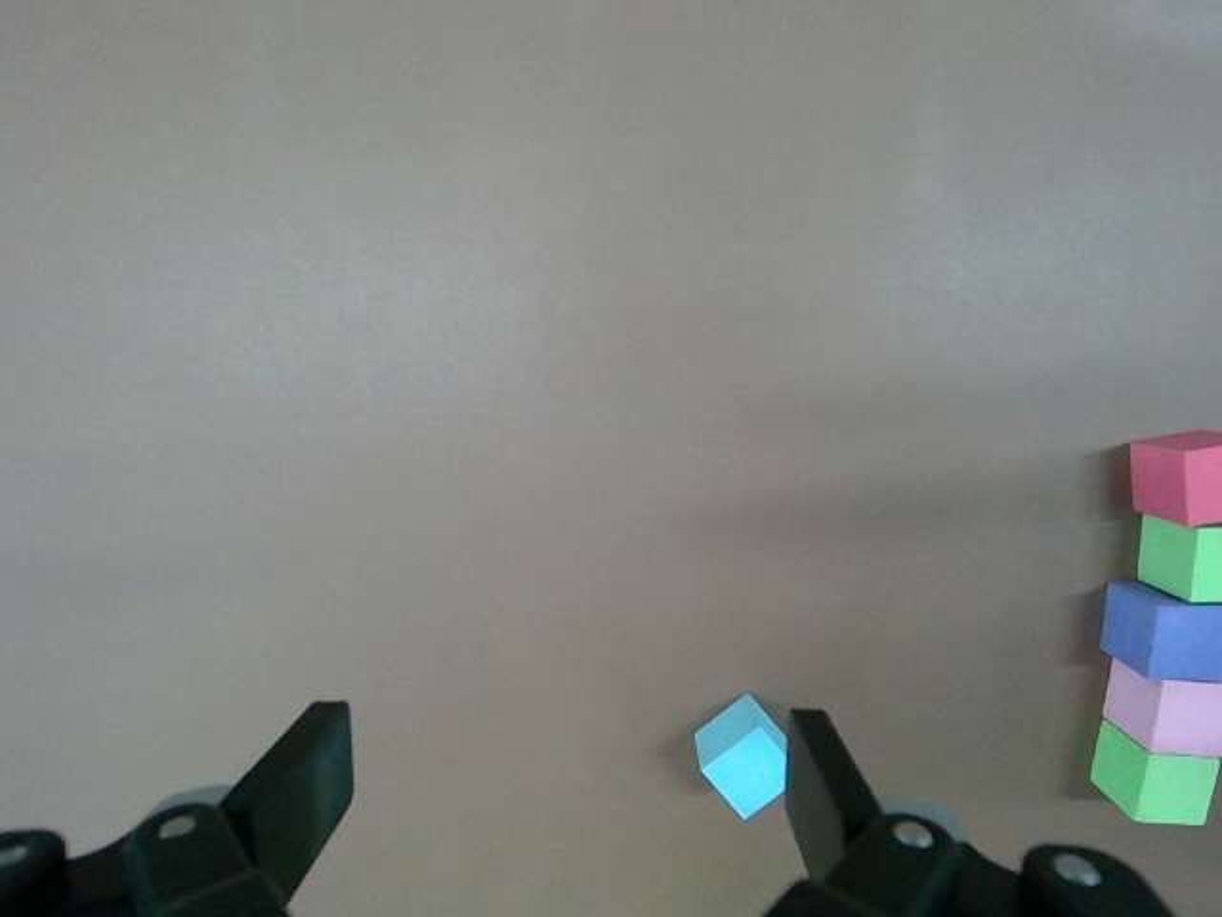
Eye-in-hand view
If you nudge a selection box from the light blue cube located at (x=739, y=744) to the green block located at (x=1156, y=788) on this image using arrow keys, do you press left or right?
Answer: right
Pushed sideways the short way to the frame's border, which border does the blue-purple block located at (x=1169, y=639) hit, right or left?
Answer: right
In the camera image, which one lacks the other on its right side: the green block located at (x=1156, y=788) or the light blue cube located at (x=739, y=744)?
Answer: the green block
